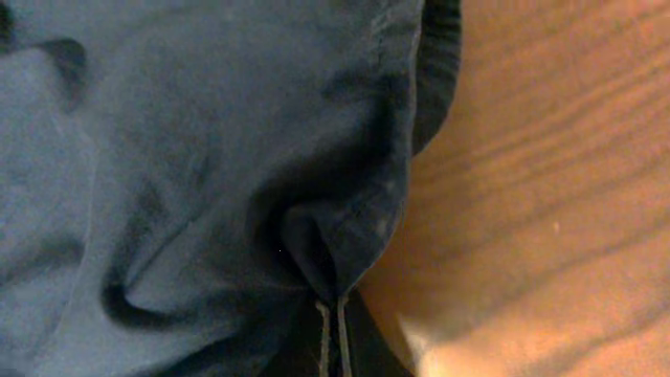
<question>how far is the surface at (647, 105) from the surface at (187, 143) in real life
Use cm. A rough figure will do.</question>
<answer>15 cm</answer>
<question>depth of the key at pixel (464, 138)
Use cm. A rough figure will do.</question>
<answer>I don't see the key anywhere in the frame.</answer>
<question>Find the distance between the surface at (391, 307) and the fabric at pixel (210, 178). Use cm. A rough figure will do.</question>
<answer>8 cm</answer>
